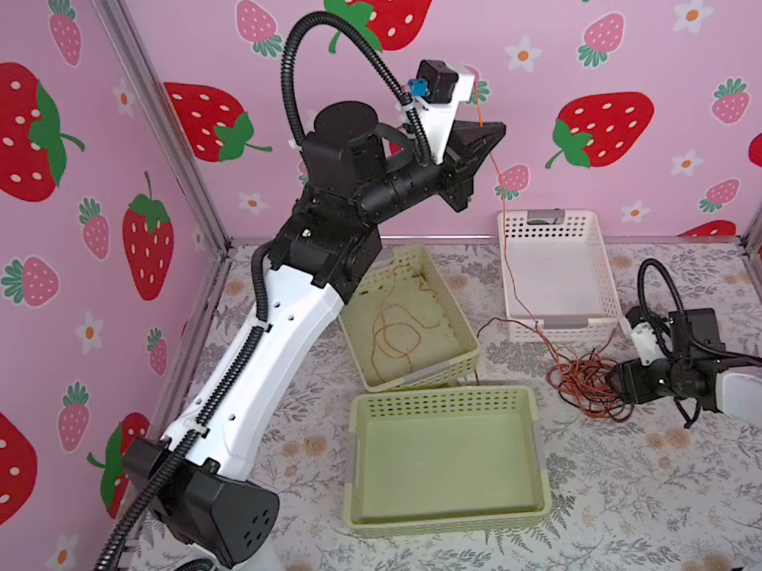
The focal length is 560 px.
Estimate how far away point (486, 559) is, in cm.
82.2
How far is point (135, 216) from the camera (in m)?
0.956
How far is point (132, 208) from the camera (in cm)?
94.5
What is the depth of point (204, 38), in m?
0.924
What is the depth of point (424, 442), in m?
0.938
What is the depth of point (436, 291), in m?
1.120
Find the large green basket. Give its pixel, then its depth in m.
(422, 459), 0.917 m
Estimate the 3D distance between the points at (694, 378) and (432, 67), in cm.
49.9
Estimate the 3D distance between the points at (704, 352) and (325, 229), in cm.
53.6
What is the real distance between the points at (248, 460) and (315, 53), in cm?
74.0
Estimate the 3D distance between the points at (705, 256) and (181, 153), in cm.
108.9
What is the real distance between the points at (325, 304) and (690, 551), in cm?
68.4
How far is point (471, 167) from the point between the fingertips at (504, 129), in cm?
9.6
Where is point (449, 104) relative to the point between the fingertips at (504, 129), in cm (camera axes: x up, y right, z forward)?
-0.4, -6.1, -9.4
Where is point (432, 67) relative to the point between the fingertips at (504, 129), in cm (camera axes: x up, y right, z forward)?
2.1, -7.5, -11.8
